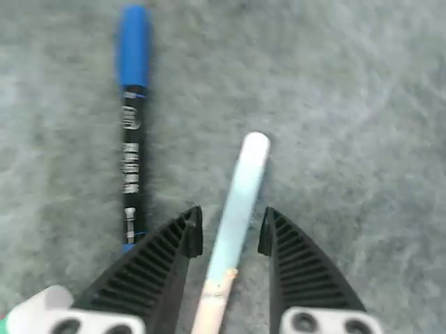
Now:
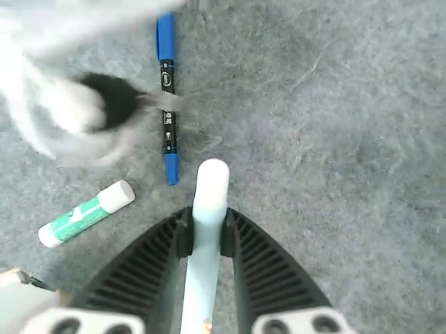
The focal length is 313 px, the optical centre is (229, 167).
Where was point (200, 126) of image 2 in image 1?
[185, 195]
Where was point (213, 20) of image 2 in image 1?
[212, 22]
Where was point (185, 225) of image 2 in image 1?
on the gripper
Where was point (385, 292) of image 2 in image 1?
out of view
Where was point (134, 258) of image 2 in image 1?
on the gripper
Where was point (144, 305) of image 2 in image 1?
on the gripper
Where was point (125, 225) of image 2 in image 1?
out of view
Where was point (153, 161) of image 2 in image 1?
[107, 251]
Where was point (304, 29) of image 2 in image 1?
[364, 37]
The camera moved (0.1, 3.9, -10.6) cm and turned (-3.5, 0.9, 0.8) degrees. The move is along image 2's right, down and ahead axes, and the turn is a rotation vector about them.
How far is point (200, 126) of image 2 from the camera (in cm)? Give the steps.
Same point in image 1: (185, 195)
Lens distortion: small
With the camera's turn undone = (185, 195) rotated by (3.5, -0.9, -0.8) degrees = (180, 176)
Disparity in y = 176 - 126 = 50 px
Pixels from centre = 176 - 167 = 9 px
Depth = (focal length × move down - pixels from centre × move ahead) / disparity = (313 × 3.9 - 9 × (-10.6)) / 50 = (1220.7 - (-95.4)) / 50 = 1316.1 / 50 = 26.3 cm
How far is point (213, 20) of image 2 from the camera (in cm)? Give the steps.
Same point in image 1: (212, 22)
Lens distortion: small
With the camera's turn undone = (212, 22) rotated by (3.5, -0.9, -0.8) degrees = (204, -2)
Disparity in y = -2 - 20 = -22 px
Pixels from centre = -2 - 167 = -169 px
Depth = (focal length × move down - pixels from centre × move ahead) / disparity = (313 × 3.9 - (-169) × (-10.6)) / (-22) = (1220.7 - 1791.4) / (-22) = -570.7 / (-22) = 25.9 cm
